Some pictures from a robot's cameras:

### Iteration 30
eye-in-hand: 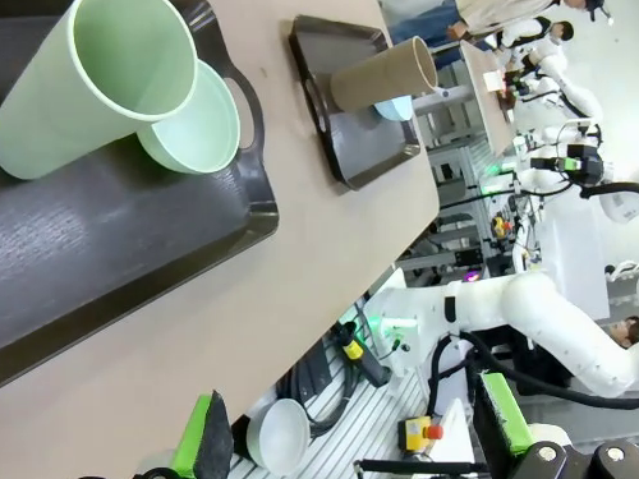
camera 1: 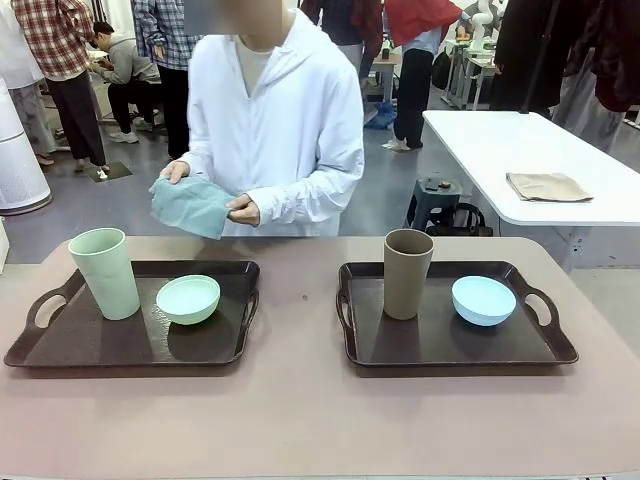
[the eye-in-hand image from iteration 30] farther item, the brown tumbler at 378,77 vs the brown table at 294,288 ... The brown tumbler
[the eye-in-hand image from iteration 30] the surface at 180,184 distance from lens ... 441 millimetres

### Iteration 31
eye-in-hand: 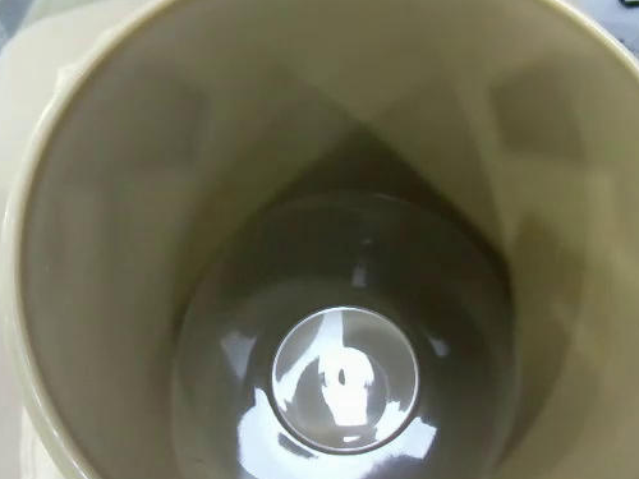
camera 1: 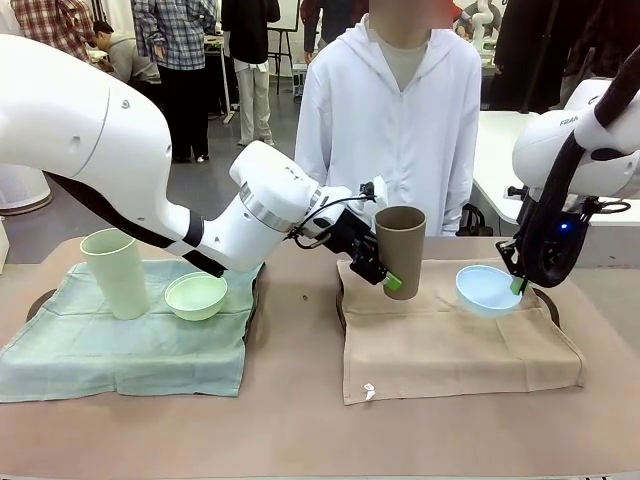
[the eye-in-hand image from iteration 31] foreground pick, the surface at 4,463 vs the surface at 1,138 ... The surface at 4,463
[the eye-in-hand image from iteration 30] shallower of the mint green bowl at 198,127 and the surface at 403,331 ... The mint green bowl at 198,127
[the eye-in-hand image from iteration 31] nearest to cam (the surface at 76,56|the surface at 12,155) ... The surface at 12,155
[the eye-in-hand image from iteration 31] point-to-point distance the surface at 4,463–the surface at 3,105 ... 295 millimetres
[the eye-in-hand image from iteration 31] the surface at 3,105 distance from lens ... 328 millimetres
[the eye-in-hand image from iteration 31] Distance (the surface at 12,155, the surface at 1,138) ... 29 millimetres
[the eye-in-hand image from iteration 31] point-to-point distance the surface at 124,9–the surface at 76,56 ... 74 millimetres
